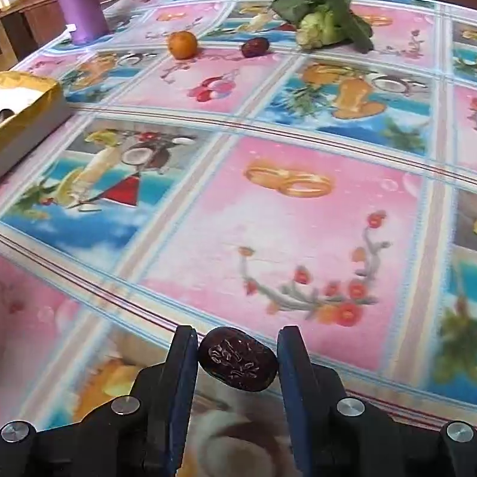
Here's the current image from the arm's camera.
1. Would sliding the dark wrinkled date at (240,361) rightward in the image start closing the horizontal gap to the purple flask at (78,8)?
No
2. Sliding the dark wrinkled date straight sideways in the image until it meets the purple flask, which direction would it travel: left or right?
Left
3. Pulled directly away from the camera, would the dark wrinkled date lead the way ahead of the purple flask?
No
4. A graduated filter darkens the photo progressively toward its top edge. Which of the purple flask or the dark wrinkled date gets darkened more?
The purple flask
